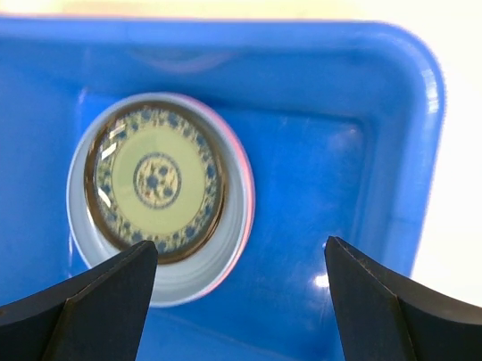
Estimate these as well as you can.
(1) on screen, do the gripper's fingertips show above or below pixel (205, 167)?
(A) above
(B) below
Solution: B
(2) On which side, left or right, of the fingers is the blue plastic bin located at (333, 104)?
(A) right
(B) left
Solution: A
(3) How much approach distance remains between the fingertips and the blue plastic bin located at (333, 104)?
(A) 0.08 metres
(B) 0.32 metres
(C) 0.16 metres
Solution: C
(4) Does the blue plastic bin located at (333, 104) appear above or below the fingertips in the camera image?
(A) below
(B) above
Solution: B
